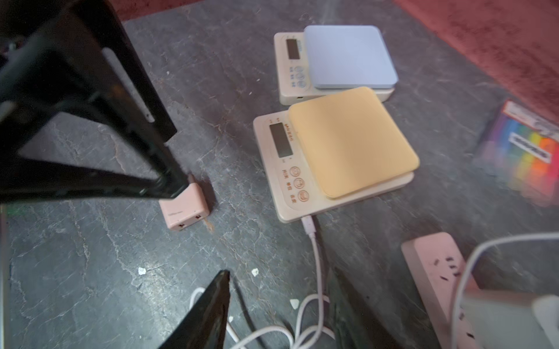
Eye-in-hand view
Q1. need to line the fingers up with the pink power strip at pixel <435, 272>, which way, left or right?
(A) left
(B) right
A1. B

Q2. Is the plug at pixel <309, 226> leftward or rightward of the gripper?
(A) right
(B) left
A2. A

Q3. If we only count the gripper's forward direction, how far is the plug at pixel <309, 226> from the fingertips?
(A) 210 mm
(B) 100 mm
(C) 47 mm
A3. B

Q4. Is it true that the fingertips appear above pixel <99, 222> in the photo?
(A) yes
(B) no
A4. B

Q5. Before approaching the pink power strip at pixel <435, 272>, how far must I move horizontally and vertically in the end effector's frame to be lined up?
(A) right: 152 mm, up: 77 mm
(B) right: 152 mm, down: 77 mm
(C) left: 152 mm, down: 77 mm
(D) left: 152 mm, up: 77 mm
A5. B

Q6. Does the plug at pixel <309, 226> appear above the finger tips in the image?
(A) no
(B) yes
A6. B

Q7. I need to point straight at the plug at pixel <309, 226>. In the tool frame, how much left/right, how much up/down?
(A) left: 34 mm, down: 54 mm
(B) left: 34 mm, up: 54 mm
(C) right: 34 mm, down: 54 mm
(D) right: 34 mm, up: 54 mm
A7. C

